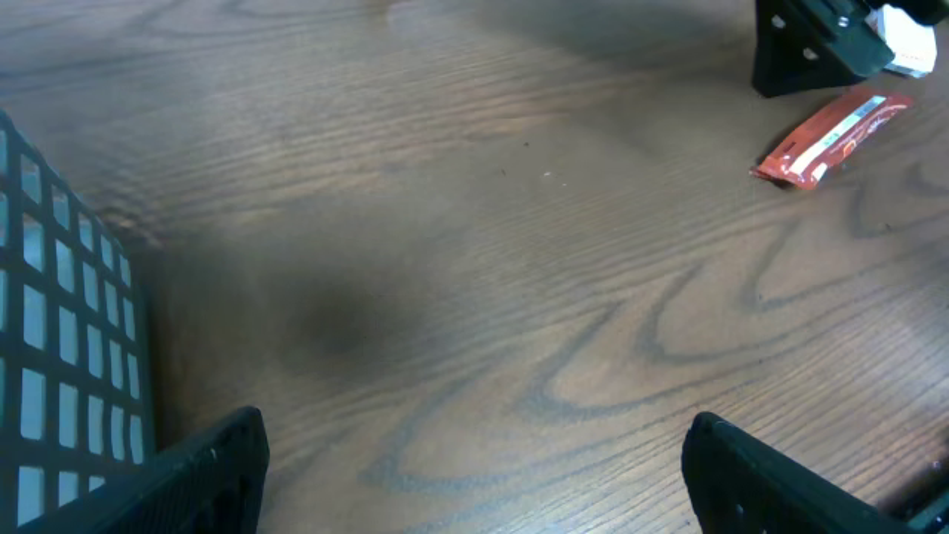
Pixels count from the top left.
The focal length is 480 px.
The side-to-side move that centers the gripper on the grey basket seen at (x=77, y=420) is 16.9 cm left.
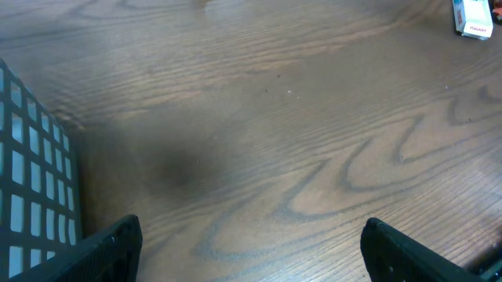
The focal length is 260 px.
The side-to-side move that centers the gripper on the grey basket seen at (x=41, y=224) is 16.8 cm left.
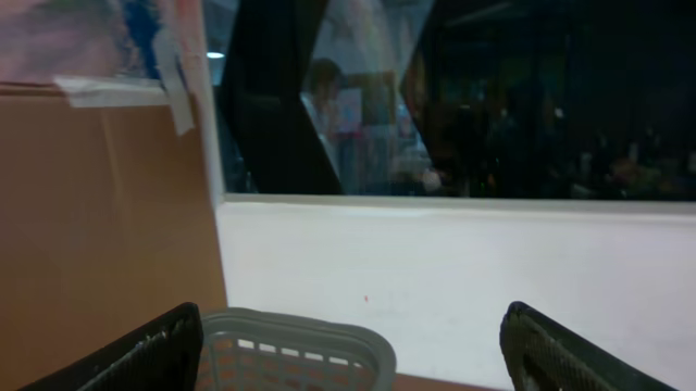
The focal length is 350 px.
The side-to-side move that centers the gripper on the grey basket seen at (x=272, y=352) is 10.7 cm left.
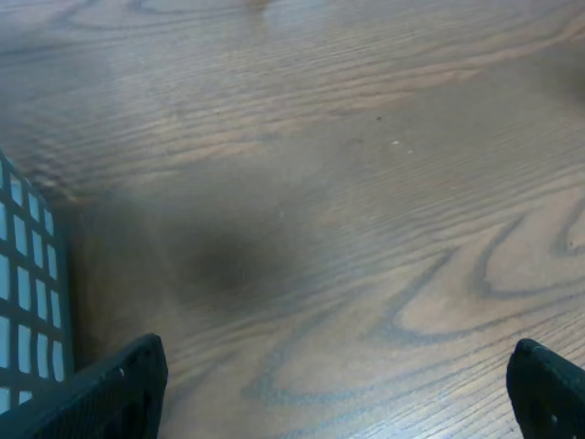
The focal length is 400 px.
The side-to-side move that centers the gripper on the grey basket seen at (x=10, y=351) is 16.8 cm left.
